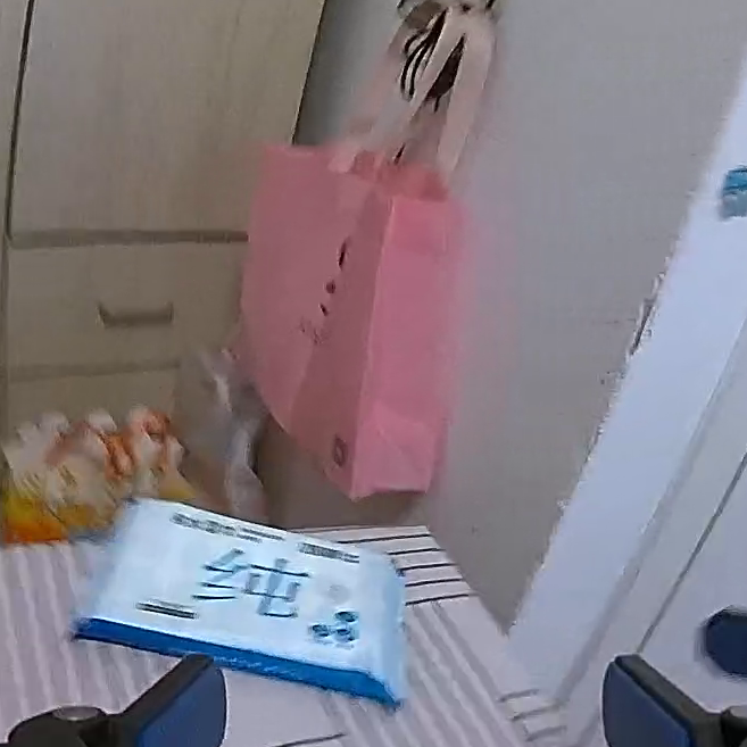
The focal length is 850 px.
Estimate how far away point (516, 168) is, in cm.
62.0
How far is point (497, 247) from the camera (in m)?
0.644
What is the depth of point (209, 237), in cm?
102.2
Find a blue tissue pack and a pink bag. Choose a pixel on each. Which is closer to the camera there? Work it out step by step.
Blue tissue pack: at (284, 604), depth ≈ 32.4 cm
Pink bag: at (354, 224), depth ≈ 71.3 cm
Depths: 32.4 < 71.3
Closer to the camera: blue tissue pack
